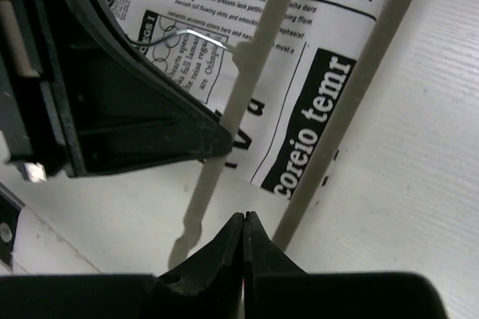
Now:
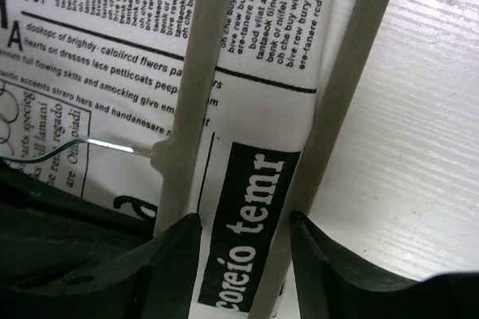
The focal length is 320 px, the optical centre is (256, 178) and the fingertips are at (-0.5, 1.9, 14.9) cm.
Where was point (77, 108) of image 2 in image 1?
[219, 35]
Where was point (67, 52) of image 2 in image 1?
out of view
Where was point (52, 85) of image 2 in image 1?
[206, 21]
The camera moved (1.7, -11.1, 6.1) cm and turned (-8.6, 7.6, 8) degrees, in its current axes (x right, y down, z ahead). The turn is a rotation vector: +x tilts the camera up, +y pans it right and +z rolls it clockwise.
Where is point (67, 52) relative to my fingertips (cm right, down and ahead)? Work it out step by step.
Match in image 1: out of view, so can't triangulate
Estimated depth: about 14.9 cm
Right of the camera = (x - centre x) * depth / focal length = (67 - 256) * 14.9 / 320 = -8.8 cm
Down from the camera = (y - centre y) * depth / focal length = (52 - 178) * 14.9 / 320 = -5.9 cm
Offset = (right, down, depth) - fingertips = (-8.8, -5.9, 14.9) - (-0.5, 1.9, 14.9) = (-8.3, -7.8, 0.0) cm
Between the fingers? no
